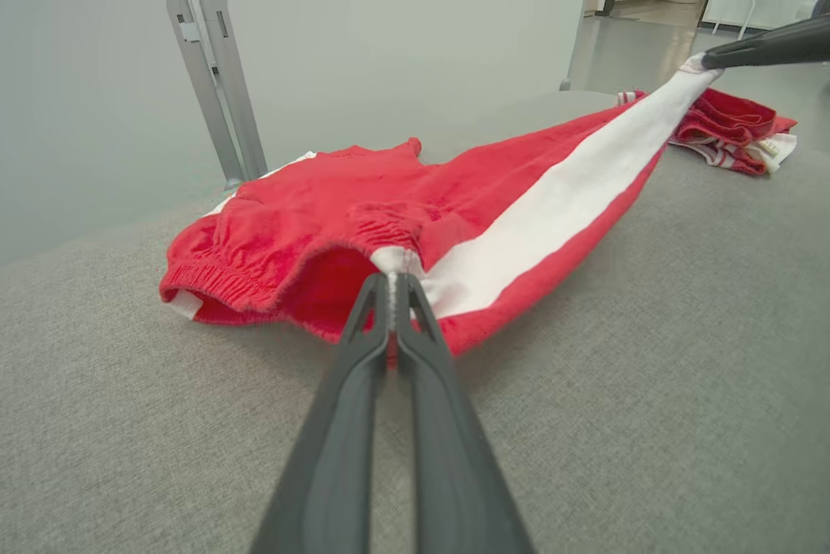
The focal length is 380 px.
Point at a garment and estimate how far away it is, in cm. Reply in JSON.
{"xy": [514, 231], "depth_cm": 17.9}
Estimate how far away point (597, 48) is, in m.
2.777
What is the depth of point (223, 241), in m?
0.213
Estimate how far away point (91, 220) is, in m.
0.593
